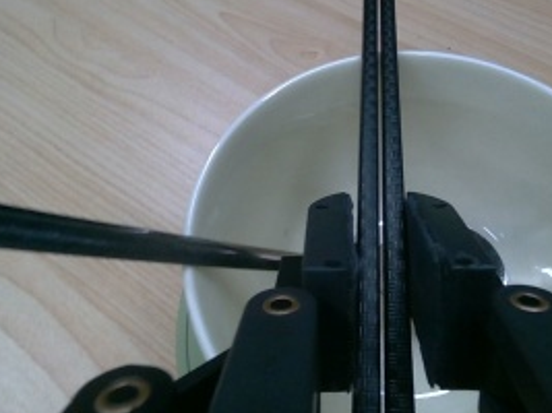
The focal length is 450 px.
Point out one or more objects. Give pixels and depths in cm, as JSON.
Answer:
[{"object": "thin black stick", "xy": [371, 83], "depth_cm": 11.4}]

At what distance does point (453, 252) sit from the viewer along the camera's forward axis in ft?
0.236

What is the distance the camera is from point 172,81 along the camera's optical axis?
0.237 m

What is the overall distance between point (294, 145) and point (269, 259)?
0.044m

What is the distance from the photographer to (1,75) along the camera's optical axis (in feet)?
0.813

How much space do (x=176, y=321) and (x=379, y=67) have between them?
4.56 inches

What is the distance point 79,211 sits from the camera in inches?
7.91

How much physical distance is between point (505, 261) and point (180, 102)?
6.53 inches

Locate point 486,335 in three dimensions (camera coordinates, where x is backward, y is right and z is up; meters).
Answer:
(-0.068, 0.034, -0.021)

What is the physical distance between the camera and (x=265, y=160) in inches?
5.24

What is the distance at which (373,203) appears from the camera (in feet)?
0.309

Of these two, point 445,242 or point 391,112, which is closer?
point 445,242

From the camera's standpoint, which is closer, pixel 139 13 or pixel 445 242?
pixel 445 242

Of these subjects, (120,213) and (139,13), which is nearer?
(120,213)

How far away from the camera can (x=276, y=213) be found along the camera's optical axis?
14.0 centimetres

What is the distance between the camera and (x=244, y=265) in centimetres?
11.1

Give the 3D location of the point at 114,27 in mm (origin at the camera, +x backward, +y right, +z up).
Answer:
(-262, -89, 100)

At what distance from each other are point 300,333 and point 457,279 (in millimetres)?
26
